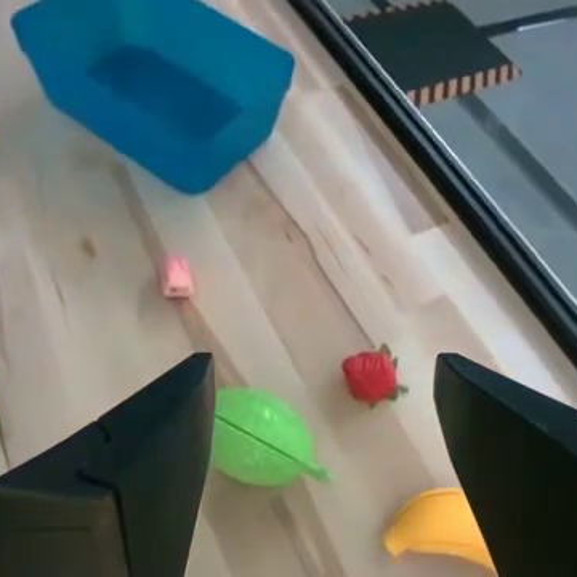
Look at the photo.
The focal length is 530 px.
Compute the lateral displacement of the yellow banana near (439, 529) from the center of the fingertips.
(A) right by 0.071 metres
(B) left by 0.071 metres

A

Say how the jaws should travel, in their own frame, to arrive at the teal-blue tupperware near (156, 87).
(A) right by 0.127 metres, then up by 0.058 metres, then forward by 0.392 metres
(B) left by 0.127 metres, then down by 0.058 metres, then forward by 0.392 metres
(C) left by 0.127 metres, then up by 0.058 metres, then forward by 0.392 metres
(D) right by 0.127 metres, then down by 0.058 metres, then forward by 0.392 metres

C

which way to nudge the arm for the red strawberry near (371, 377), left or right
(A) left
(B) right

B

